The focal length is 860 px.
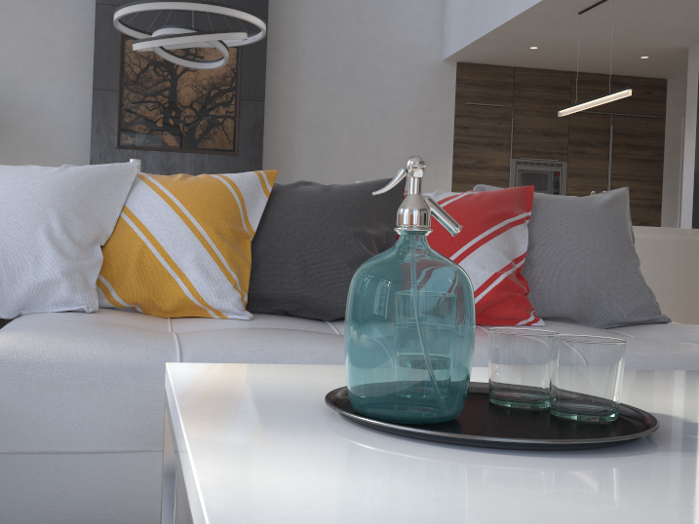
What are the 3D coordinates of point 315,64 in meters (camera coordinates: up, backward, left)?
(1.85, -8.10, 0.32)

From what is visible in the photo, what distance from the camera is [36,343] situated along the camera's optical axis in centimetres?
157

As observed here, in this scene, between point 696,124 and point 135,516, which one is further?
point 696,124

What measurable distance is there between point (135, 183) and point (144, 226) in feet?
0.60

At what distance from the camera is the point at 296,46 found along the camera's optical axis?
806 cm

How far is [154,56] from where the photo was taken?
742cm

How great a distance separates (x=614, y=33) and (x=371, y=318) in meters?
7.06

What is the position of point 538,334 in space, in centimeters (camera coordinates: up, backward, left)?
(-8, -94, -20)

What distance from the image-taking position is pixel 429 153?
8392 millimetres

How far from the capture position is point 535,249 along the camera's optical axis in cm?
252

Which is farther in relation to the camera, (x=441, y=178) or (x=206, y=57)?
(x=441, y=178)

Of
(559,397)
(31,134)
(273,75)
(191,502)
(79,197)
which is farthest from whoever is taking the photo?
(273,75)

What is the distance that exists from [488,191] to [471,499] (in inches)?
79.5

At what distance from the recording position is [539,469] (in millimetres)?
687

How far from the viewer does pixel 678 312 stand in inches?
221

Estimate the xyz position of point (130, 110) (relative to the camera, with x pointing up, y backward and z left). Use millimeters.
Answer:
(1312, -7375, 1897)

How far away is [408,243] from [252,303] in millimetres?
1447

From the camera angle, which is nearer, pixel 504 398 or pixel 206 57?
pixel 504 398

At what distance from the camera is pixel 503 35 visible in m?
7.41

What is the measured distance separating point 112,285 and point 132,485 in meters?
0.74

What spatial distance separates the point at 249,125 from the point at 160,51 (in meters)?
1.92

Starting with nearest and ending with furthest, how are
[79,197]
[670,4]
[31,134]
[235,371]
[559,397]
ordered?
1. [559,397]
2. [235,371]
3. [79,197]
4. [670,4]
5. [31,134]

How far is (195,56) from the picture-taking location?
750 centimetres
